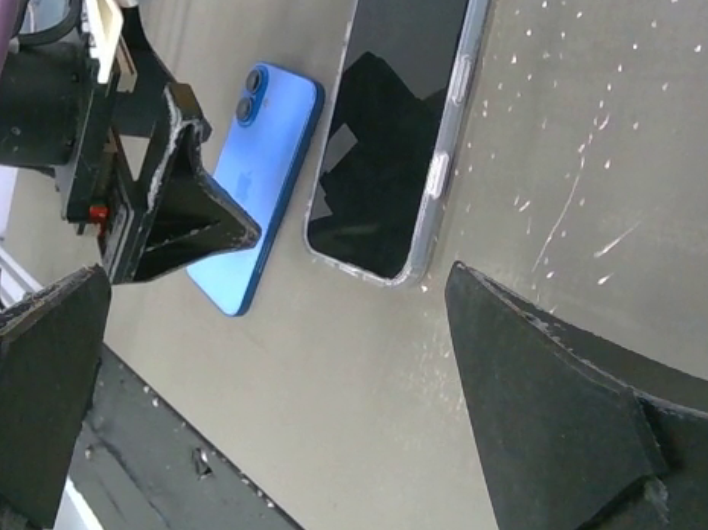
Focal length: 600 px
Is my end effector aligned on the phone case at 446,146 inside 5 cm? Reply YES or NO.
NO.
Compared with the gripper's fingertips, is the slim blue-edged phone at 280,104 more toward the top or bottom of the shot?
Top.
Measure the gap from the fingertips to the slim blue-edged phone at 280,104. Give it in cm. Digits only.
20.8
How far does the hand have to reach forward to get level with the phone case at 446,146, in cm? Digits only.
9.8
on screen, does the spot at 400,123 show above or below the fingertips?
Above.
